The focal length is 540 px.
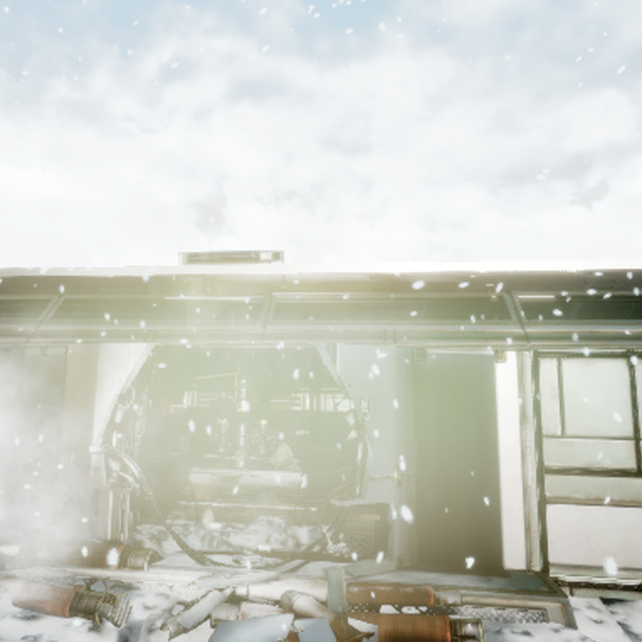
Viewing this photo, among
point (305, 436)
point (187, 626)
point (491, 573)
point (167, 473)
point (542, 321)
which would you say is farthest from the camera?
point (305, 436)

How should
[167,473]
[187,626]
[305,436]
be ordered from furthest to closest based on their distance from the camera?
1. [305,436]
2. [167,473]
3. [187,626]

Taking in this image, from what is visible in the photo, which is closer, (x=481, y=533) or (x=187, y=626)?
(x=187, y=626)

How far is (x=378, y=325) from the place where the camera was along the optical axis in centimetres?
781

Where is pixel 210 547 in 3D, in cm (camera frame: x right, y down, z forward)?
(-149, 301, 716)

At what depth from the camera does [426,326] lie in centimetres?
774

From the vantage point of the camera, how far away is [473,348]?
23.9 ft

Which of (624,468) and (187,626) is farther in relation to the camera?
(624,468)

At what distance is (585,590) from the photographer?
6.71 m

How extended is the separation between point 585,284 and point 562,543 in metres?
4.55

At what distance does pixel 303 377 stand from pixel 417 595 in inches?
386

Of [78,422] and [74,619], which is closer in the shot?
[74,619]

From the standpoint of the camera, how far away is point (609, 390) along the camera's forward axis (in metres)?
6.93

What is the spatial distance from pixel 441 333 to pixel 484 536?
2623 millimetres

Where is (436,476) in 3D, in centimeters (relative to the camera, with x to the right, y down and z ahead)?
(144, 199, 709)

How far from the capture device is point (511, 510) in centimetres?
699

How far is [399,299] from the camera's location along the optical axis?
9.04 metres

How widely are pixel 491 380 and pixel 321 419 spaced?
878cm

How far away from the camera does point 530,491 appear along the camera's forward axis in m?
7.00

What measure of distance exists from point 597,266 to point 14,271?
11546 millimetres

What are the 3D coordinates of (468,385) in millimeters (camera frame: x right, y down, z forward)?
(1877, 837, 7186)

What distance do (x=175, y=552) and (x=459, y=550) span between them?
363 cm

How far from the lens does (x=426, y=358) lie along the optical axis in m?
7.26
